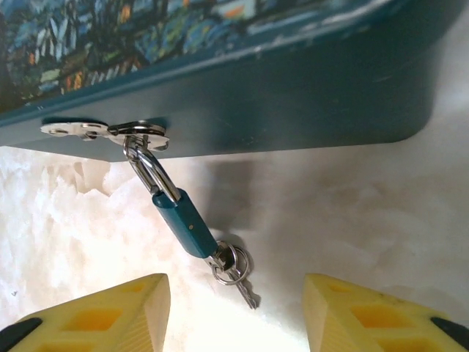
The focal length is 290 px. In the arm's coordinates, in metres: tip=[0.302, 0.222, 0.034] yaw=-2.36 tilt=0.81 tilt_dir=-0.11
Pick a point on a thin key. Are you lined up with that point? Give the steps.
Thin key: pixel (245, 292)
Going straight down, the gripper lands at: (268, 276)
Gap right in the picture: about -0.010 m
Gap up in the picture: about -0.007 m
Picture right, in the arm's axes = (cos(yaw), sin(yaw)) = (cos(-2.36), sin(-2.36)) = (-0.710, -0.704)
Picture up, in the arm's axes = (-sin(yaw), cos(yaw)) = (0.704, -0.710)
Move = gap right * picture right + gap up * picture up = -0.010 * (-0.710, -0.704) + (-0.007) * (0.704, -0.710) = (0.002, 0.012) m
Goal = tip + move = (0.302, 0.222) + (0.002, 0.012) = (0.304, 0.234) m
Length of the move = sqrt(0.002^2 + 0.012^2) = 0.012 m
Lined up (within 0.02 m)? 0.012 < 0.02, so yes
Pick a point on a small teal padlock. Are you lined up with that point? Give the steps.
Small teal padlock: pixel (184, 224)
Going straight down, the gripper lands at: (268, 276)
Gap right in the picture: about -0.018 m
Gap up in the picture: about 0.020 m
Picture right, in the arm's axes = (cos(yaw), sin(yaw)) = (cos(-2.36), sin(-2.36)) = (-0.710, -0.704)
Picture up, in the arm's axes = (-sin(yaw), cos(yaw)) = (0.704, -0.710)
Move = gap right * picture right + gap up * picture up = -0.018 * (-0.710, -0.704) + 0.020 * (0.704, -0.710) = (0.027, -0.002) m
Goal = tip + move = (0.302, 0.222) + (0.027, -0.002) = (0.329, 0.220) m
Length of the move = sqrt(0.027^2 + (-0.002)^2) = 0.027 m
Lined up (within 0.02 m)? 0.027 >= 0.02, so no
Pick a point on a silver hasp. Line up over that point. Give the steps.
Silver hasp: pixel (110, 132)
Going straight down, the gripper lands at: (268, 276)
Gap right in the picture: about -0.019 m
Gap up in the picture: about 0.047 m
Picture right, in the arm's axes = (cos(yaw), sin(yaw)) = (cos(-2.36), sin(-2.36)) = (-0.710, -0.704)
Picture up, in the arm's axes = (-sin(yaw), cos(yaw)) = (0.704, -0.710)
Move = gap right * picture right + gap up * picture up = -0.019 * (-0.710, -0.704) + 0.047 * (0.704, -0.710) = (0.047, -0.020) m
Goal = tip + move = (0.302, 0.222) + (0.047, -0.020) = (0.349, 0.202) m
Length of the move = sqrt(0.047^2 + (-0.020)^2) = 0.051 m
Lined up before the move (within 0.02 m)? 0.051 >= 0.02, so no
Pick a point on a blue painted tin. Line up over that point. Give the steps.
Blue painted tin: pixel (292, 94)
Going straight down, the gripper lands at: (268, 276)
Gap right in the picture: about 0.034 m
Gap up in the picture: about 0.045 m
Picture right, in the arm's axes = (cos(yaw), sin(yaw)) = (cos(-2.36), sin(-2.36)) = (-0.710, -0.704)
Picture up, in the arm's axes = (-sin(yaw), cos(yaw)) = (0.704, -0.710)
Move = gap right * picture right + gap up * picture up = 0.034 * (-0.710, -0.704) + 0.045 * (0.704, -0.710) = (0.008, -0.056) m
Goal = tip + move = (0.302, 0.222) + (0.008, -0.056) = (0.310, 0.166) m
Length of the move = sqrt(0.008^2 + (-0.056)^2) = 0.057 m
Lined up before the move (within 0.02 m)? 0.057 >= 0.02, so no
